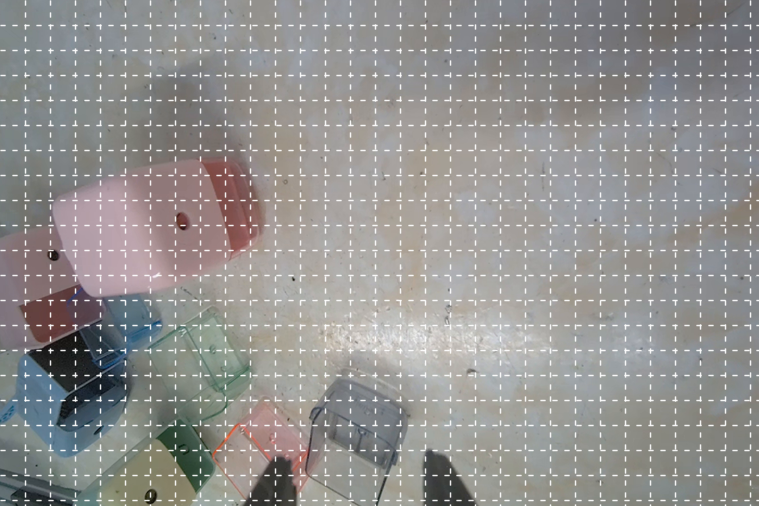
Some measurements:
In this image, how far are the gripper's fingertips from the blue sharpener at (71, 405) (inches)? 12.7
